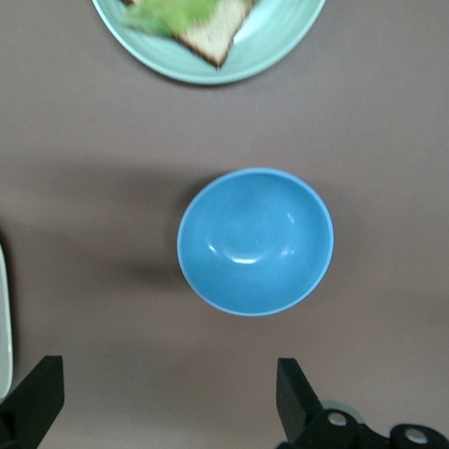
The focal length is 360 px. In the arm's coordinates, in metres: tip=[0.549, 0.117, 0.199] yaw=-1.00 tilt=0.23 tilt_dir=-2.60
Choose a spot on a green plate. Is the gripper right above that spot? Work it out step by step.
Green plate: at (278, 23)
Spot straight below the gripper: (183, 242)
Offset right in the image ≈ 0.083 m
Offset up in the image ≈ 0.178 m
Image right, in the arm's axes = (cos(yaw), sin(yaw)) = (cos(-1.00), sin(-1.00)) = (0.540, -0.841)
Image up, in the arm's axes = (-sin(yaw), cos(yaw)) = (0.841, 0.540)
Move = offset right · image right + offset up · image up = 0.083 · (0.540, -0.841) + 0.178 · (0.841, 0.540) = (0.195, 0.026) m
Target = tip + move = (0.549, 0.117) + (0.195, 0.026) = (0.744, 0.143) m
Length of the move = √(0.195² + 0.026²) = 0.197 m
Lined up (within 0.02 m)? 0.197 ≥ 0.02, so no
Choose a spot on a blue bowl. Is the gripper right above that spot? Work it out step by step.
Blue bowl: at (254, 238)
Spot straight below the gripper: (183, 242)
Offset right in the image ≈ 0.068 m
Offset up in the image ≈ -0.012 m
Image right, in the arm's axes = (cos(yaw), sin(yaw)) = (cos(-1.00), sin(-1.00)) = (0.540, -0.841)
Image up, in the arm's axes = (-sin(yaw), cos(yaw)) = (0.841, 0.540)
Move = offset right · image right + offset up · image up = 0.068 · (0.540, -0.841) + (-0.012) · (0.841, 0.540) = (0.027, -0.064) m
Target = tip + move = (0.549, 0.117) + (0.027, -0.064) = (0.576, 0.053) m
Length of the move = √(0.027² + (-0.064)²) = 0.069 m
Lined up (within 0.02 m)? 0.069 ≥ 0.02, so no
